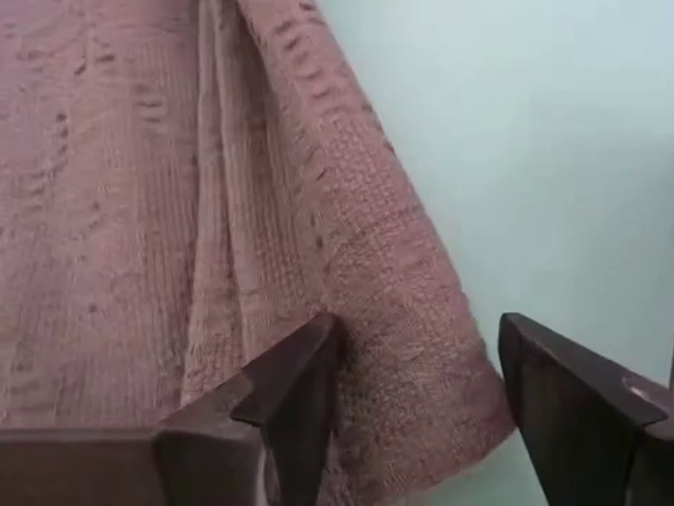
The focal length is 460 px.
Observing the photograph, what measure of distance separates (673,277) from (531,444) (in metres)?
0.075

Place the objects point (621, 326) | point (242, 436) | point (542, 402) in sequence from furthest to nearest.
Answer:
point (621, 326), point (542, 402), point (242, 436)

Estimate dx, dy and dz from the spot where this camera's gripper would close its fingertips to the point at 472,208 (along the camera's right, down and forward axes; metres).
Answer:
(0.021, -0.033, 0.024)

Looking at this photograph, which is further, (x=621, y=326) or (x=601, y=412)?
(x=621, y=326)

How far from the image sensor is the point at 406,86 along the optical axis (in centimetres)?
15.1

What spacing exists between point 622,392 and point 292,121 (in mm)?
95

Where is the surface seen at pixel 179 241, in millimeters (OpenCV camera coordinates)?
(-44, -3, 132)

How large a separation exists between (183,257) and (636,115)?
0.152 meters

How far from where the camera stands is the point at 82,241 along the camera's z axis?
0.132 meters

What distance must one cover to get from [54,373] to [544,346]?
11.6cm

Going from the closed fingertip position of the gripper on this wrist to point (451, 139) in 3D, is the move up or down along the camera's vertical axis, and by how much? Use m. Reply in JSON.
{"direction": "up", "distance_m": 0.056}

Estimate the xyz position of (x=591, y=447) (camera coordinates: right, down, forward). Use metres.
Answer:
(0.038, 0.029, 0.064)

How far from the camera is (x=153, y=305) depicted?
0.410ft

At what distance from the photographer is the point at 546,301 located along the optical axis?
120mm

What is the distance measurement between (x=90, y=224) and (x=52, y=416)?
0.051m

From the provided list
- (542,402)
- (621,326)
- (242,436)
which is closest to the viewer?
(242,436)

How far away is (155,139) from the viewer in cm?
14.3

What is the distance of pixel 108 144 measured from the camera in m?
0.143

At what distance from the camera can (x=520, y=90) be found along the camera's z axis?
150 mm

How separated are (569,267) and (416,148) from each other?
0.190 ft

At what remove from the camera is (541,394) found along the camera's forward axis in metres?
0.080

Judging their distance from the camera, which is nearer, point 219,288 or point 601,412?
point 601,412

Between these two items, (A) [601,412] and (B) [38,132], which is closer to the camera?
(A) [601,412]

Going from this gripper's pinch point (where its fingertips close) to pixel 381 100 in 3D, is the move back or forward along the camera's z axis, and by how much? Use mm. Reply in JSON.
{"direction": "forward", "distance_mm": 41}

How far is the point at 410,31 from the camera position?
161 millimetres

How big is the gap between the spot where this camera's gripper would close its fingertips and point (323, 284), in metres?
0.026

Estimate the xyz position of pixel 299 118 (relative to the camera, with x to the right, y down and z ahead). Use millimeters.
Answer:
(-9, -34, 117)
